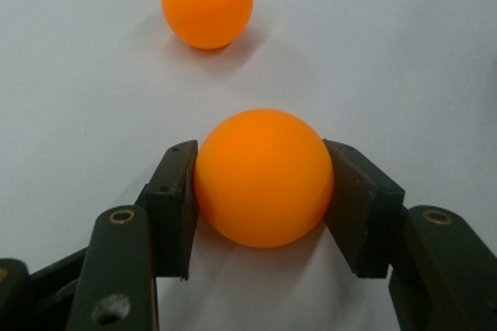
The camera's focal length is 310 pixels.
Q: Would a ruler show the orange ping-pong ball @ (263, 166) as wider than 5.8 centimeters? True or false?
A: false
